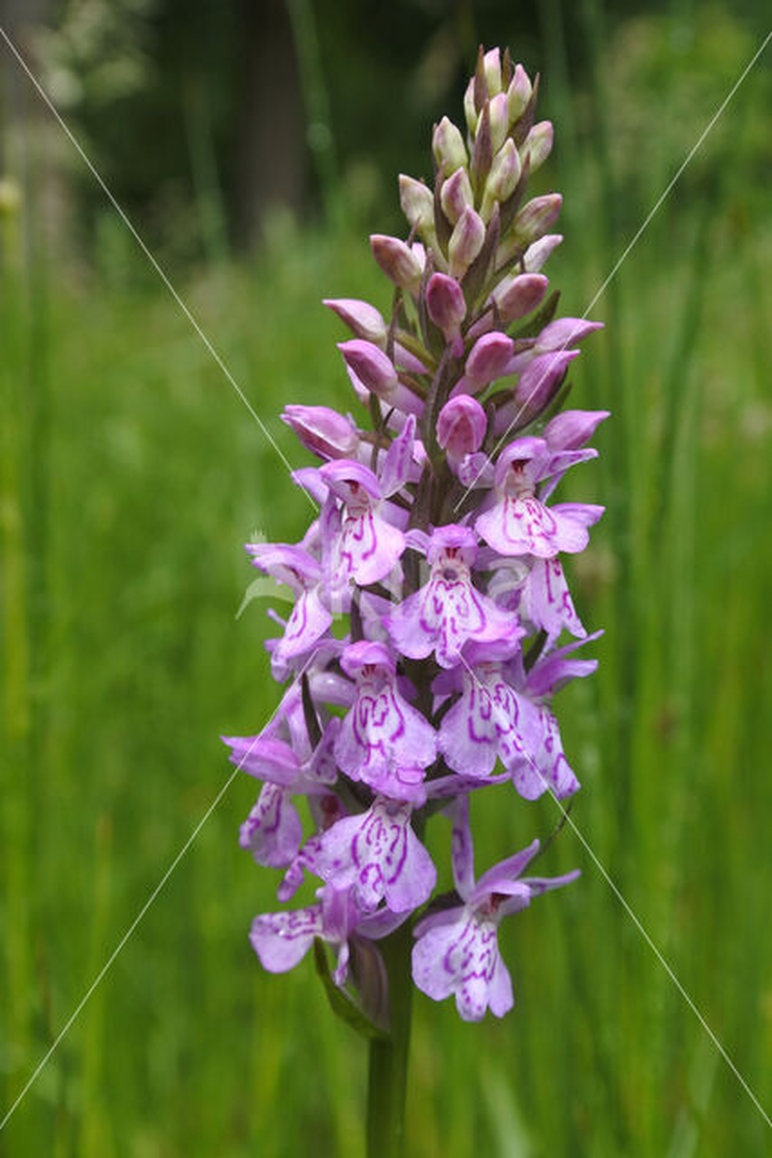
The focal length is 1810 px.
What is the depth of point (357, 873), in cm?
15.5
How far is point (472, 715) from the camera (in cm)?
15.5
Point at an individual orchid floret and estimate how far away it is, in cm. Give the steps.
Pixel: (476, 929)
Edge pixels: (460, 1014), (467, 802)
Span in the image = sqrt((467 - 460)**2 + (1014 - 802)**2) = 212 px
Actual span ~ 1.9 cm
Distance = focal length * actual span / span in the image = 1810 * 1.9 / 212 = 16.2 cm
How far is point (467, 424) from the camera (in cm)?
15.9
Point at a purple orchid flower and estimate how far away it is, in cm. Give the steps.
Pixel: (451, 616)
Edge pixels: (371, 1028), (494, 51)
Span in the image = sqrt((494 - 371)**2 + (1028 - 51)**2) = 985 px
Actual span ~ 8.9 cm
Distance = focal length * actual span / span in the image = 1810 * 8.9 / 985 = 16.4 cm
